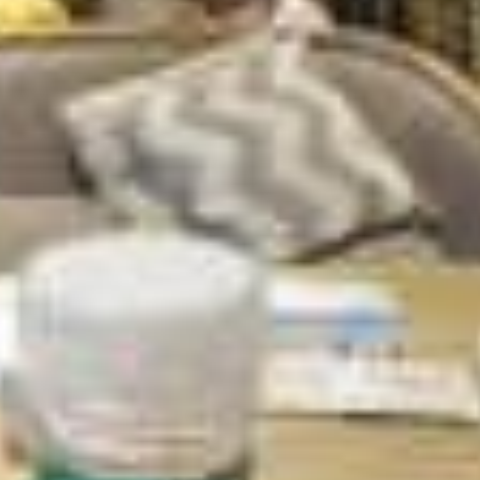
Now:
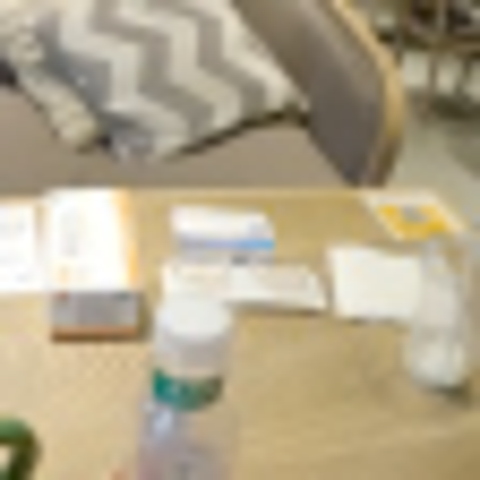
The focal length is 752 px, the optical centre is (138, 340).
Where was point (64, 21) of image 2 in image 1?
[148, 114]
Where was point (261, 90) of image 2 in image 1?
[380, 192]
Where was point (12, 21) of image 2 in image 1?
[92, 118]
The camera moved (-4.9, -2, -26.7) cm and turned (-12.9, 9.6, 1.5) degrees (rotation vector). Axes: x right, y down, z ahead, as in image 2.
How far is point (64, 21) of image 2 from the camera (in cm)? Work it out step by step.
In image 1: (148, 114)
Lens distortion: too large to triangulate
Depth by eye ~ 134.7 cm
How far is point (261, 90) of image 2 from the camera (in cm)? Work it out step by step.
In image 1: (380, 192)
Lens distortion: too large to triangulate
Depth by eye ~ 138.7 cm
